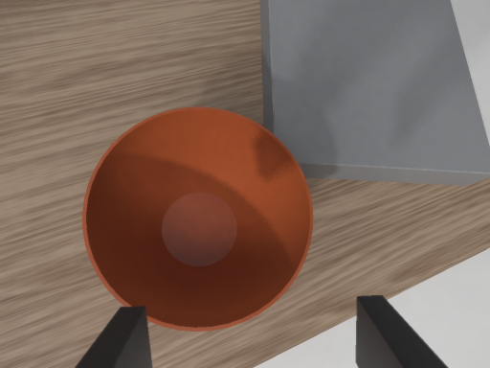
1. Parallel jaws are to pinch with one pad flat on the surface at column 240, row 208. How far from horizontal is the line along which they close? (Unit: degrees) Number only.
39
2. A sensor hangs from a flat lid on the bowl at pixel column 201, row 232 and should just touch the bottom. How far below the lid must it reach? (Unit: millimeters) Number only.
53
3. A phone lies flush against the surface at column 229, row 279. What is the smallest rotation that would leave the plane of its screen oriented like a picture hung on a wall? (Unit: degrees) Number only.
34
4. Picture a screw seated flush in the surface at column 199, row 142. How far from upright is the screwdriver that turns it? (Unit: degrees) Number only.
64
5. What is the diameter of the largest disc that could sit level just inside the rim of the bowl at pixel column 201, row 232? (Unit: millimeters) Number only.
98
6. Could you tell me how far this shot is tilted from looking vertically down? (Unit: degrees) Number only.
21
